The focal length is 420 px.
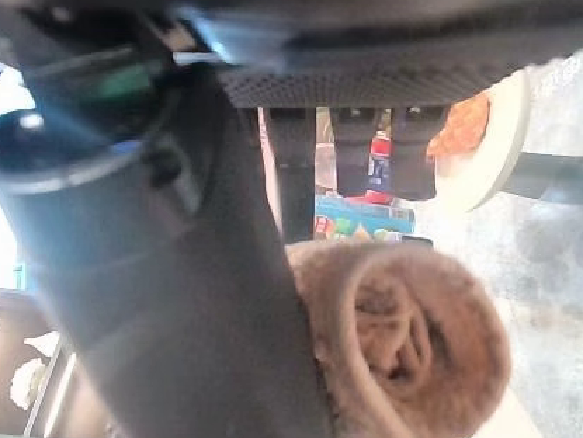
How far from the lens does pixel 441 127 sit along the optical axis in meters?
0.108

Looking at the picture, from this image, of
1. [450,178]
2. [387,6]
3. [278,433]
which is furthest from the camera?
[450,178]

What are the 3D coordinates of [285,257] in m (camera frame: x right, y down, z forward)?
(-0.001, 0.007, 0.074)

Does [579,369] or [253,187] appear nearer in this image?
[253,187]

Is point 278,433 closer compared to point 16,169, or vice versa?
point 16,169

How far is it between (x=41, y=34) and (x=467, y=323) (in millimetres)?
95

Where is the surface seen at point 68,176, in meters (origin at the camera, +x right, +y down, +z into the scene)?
(-0.027, -0.005, 0.052)

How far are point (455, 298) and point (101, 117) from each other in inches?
3.21

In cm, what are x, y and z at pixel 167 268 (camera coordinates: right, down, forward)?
(-1.7, 0.7, 6.0)

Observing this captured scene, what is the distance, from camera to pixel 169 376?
0.220ft

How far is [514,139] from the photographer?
1.397 feet

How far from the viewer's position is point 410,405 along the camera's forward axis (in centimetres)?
9.5

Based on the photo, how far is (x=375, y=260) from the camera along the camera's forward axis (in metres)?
0.091

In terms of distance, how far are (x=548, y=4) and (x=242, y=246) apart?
5.0 centimetres

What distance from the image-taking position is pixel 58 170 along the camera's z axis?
53 millimetres

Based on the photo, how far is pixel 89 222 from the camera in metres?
0.055

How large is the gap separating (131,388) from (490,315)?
7.7 centimetres

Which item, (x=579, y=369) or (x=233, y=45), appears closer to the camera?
(x=233, y=45)

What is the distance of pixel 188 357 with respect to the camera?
0.216ft

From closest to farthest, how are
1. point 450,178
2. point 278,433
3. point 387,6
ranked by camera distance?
point 387,6, point 278,433, point 450,178

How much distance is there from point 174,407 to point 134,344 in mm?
14

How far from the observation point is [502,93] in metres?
0.459

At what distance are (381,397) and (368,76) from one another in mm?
64
